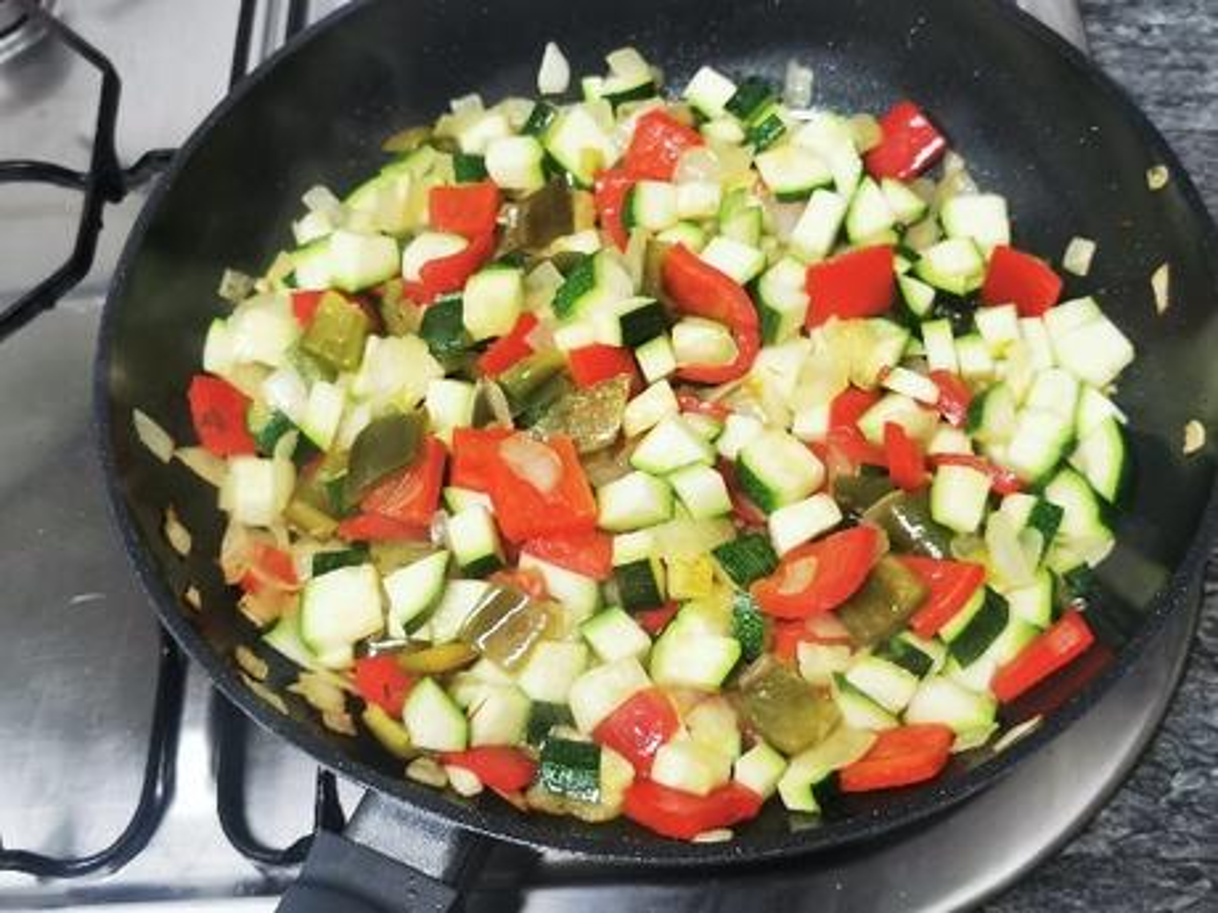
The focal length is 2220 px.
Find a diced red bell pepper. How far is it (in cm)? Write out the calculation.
Location: (713, 305)
Opposite edges: (679, 244), (742, 374)
Apparent size = √((742 - 679)² + (374 - 244)²) = 144 px
Actual size ≈ 3.8 cm
Distance from the camera = focal length · actual size / apparent size = 2220 · 3.8 / 144 = 58.6 cm
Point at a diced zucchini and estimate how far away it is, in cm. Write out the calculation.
Location: (777, 469)
Opposite edges: (737, 464), (822, 477)
Apparent size = √((822 - 737)² + (477 - 464)²) = 86 px
Actual size ≈ 2.1 cm
Distance from the camera = focal length · actual size / apparent size = 2220 · 2.1 / 86 = 54.2 cm
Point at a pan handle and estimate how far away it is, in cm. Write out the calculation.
Location: (385, 866)
Opposite edges: (287, 890), (488, 848)
Apparent size = √((488 - 287)² + (890 - 848)²) = 205 px
Actual size ≈ 4.4 cm
Distance from the camera = focal length · actual size / apparent size = 2220 · 4.4 / 205 = 47.6 cm
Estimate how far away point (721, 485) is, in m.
0.544
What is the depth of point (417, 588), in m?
0.533
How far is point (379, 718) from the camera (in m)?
0.528
